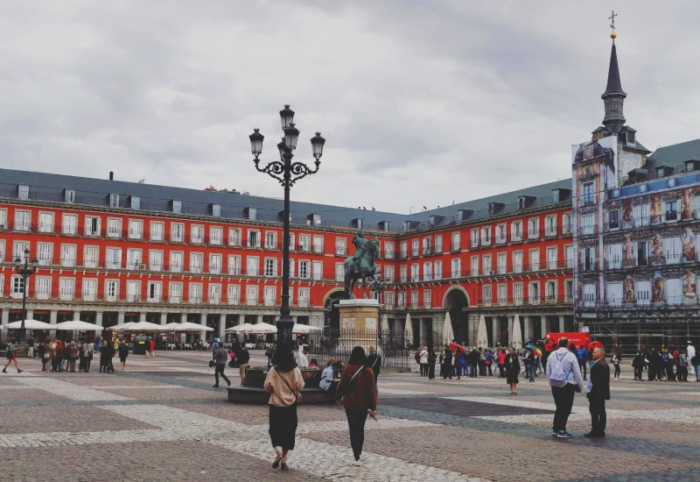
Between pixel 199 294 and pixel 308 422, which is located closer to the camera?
pixel 308 422

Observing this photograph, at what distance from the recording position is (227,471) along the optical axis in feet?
27.8

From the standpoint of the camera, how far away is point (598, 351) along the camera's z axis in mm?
12125

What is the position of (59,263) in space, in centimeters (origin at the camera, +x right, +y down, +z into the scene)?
(-2525, 194, 6544)

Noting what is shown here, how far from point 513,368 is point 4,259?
179ft

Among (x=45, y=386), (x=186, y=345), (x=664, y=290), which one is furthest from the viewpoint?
(x=186, y=345)

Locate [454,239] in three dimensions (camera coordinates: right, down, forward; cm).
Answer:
(1014, -13, 7288)

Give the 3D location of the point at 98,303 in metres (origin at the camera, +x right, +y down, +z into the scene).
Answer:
(-22.28, 5.54, 66.56)

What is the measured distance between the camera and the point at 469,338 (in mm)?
68438

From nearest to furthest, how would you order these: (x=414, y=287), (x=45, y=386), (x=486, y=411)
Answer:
(x=486, y=411) → (x=45, y=386) → (x=414, y=287)

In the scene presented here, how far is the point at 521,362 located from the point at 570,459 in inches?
1338

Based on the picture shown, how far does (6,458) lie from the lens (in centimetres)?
884

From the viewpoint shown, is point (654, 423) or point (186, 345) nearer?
point (654, 423)

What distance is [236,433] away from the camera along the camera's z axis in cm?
1156

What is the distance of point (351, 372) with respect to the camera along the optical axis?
361 inches

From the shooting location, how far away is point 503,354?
2961cm

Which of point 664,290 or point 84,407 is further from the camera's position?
point 664,290

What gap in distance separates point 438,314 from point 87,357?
48865 mm

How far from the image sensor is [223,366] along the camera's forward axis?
68.5 ft

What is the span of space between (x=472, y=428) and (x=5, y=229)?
59271 mm

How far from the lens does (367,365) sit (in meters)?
9.32

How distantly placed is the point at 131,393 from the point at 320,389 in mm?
5311

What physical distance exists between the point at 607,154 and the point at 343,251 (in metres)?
30.6
